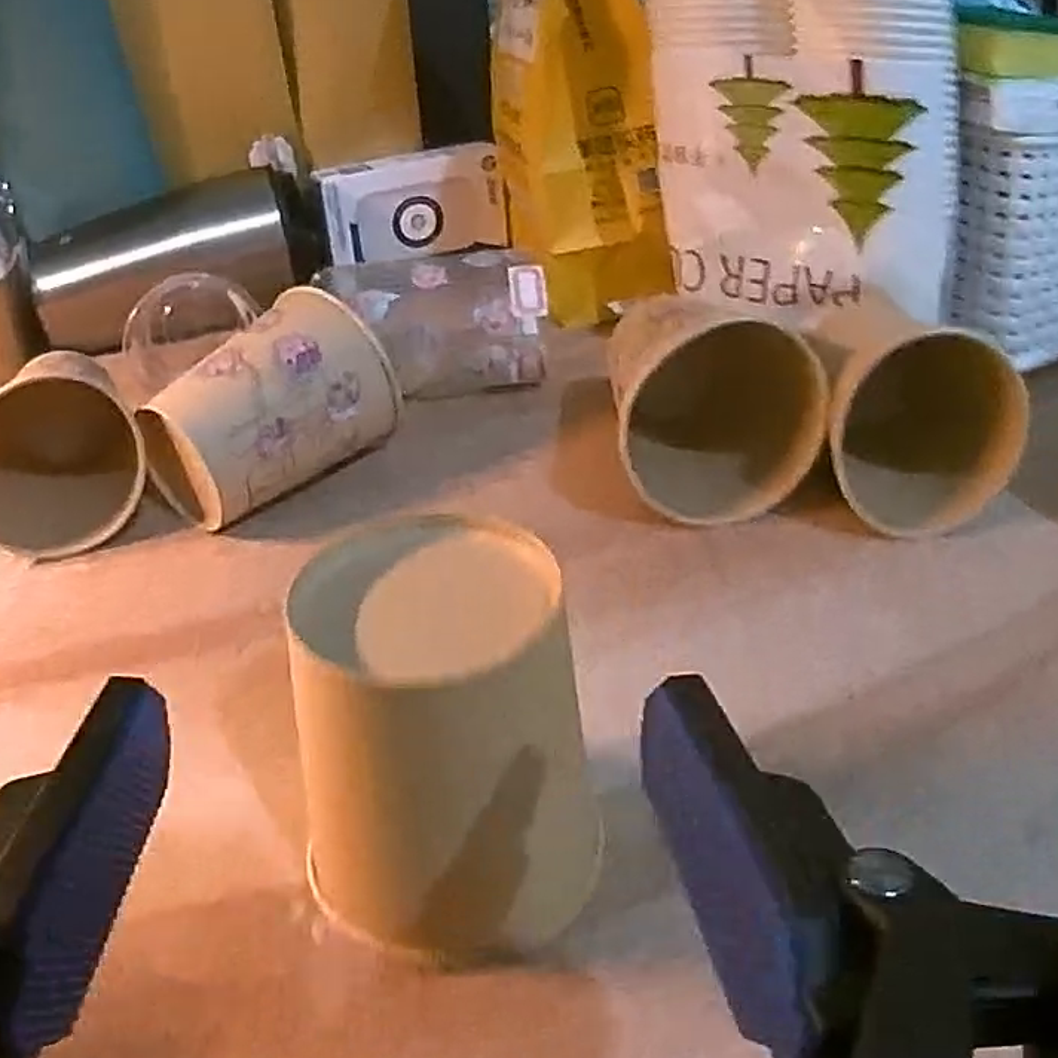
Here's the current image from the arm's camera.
Does the plain brown paper cup @ (437, 719) stretch wider than 0.93 inches?
yes
Guess how far the white basket @ (1031, 229) is from the lens.
approximately 12.7 inches
Which of the yellow bag @ (569, 34) and the plain brown paper cup @ (437, 719) is at the front, depth-wise?
the plain brown paper cup
